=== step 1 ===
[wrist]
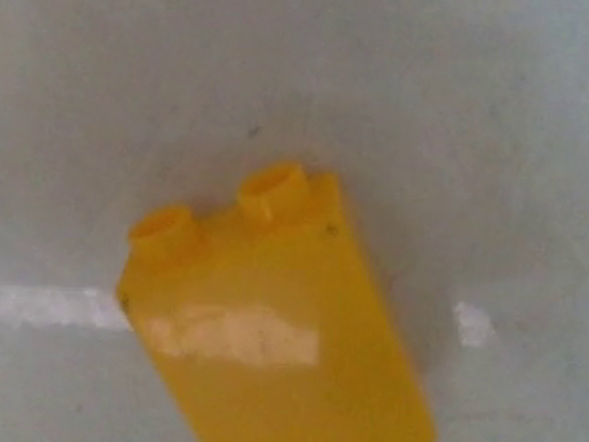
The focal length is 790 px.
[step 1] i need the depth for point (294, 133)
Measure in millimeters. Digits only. 107
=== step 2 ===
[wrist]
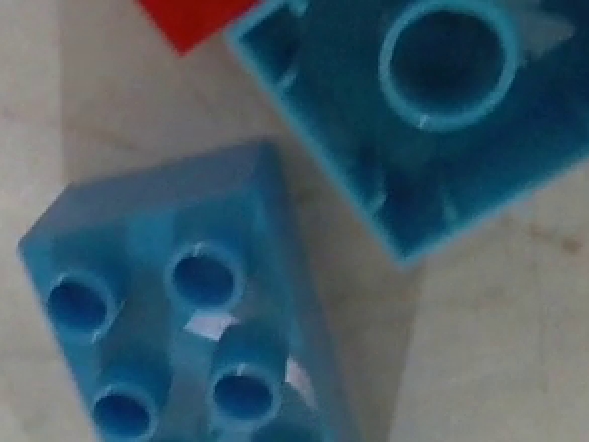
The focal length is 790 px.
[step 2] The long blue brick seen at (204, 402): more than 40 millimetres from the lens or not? yes
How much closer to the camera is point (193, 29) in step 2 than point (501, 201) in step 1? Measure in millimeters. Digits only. 20
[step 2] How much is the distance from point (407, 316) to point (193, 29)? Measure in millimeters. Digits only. 52
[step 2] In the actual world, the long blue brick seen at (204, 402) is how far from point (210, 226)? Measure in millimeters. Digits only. 24
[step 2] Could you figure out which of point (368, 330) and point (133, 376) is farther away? point (368, 330)
